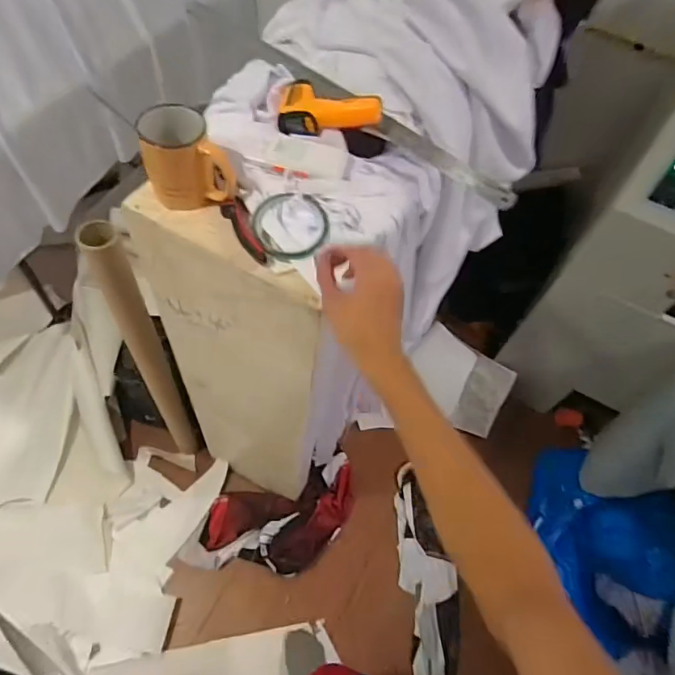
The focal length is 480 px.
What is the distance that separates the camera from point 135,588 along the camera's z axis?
1267mm

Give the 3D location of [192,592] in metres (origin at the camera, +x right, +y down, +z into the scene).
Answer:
(-0.388, 0.682, 1.283)

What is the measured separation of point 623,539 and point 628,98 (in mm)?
1195

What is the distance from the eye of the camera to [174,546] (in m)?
1.325

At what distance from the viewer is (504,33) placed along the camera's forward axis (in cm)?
76.0

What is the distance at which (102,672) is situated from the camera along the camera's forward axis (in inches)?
46.23

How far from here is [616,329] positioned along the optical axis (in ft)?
4.418

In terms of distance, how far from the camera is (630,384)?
1402mm

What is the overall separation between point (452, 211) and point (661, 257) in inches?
26.47

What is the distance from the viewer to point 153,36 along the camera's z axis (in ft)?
4.531

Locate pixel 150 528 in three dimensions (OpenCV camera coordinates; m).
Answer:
(-0.522, 0.533, 1.338)

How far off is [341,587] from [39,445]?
96.4 centimetres

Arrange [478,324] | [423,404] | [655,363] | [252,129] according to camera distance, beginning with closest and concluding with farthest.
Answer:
1. [423,404]
2. [252,129]
3. [655,363]
4. [478,324]

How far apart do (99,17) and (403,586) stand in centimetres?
172.3

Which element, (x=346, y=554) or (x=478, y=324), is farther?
(x=478, y=324)

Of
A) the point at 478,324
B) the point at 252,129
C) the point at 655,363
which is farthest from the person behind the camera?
the point at 478,324

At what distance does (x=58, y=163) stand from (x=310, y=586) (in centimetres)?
131.1

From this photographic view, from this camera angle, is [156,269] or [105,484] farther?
[105,484]

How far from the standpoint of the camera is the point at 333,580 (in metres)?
1.339

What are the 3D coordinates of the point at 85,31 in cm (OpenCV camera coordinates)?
(-63.1, -76.8, 120.2)

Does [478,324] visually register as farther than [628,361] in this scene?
Yes

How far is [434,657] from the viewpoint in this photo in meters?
1.281

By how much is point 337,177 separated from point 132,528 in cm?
115.8
